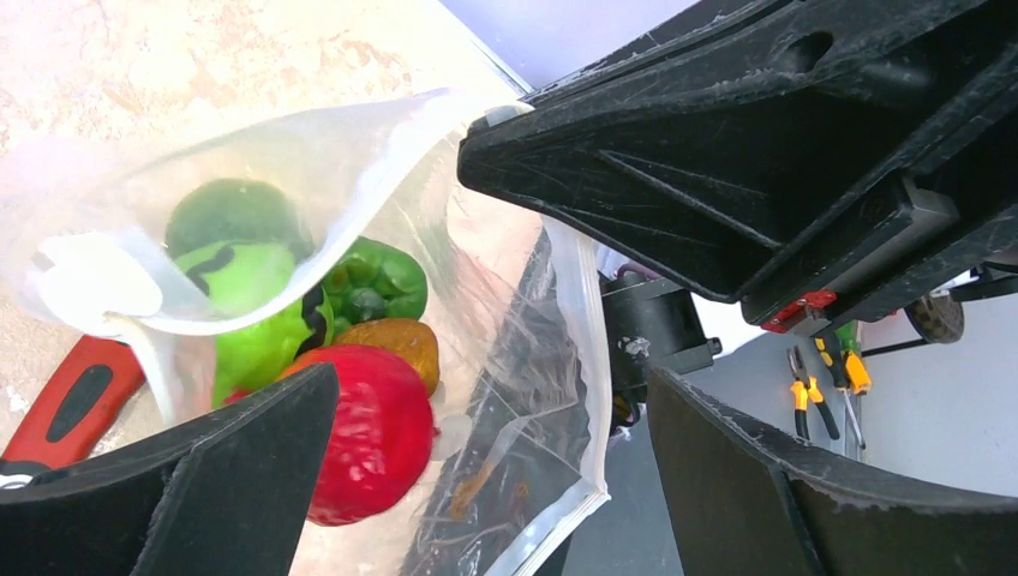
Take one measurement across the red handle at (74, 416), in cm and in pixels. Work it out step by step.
Actual size ≈ 3.6 cm
Edge pixels: (41, 391), (101, 437)
Size in pixels = √((101 − 41)² + (437 − 391)²) = 76 px
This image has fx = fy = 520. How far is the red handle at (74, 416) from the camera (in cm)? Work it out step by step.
Distance from the camera = focal length × actual size / size in pixels = 520 × 3.6 / 76 = 24.6 cm
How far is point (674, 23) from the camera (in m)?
0.12
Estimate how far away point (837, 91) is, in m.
0.10
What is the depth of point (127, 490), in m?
0.07
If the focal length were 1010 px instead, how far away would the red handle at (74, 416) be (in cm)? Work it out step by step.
Distance from the camera = focal length × actual size / size in pixels = 1010 × 3.6 / 76 = 47.8 cm
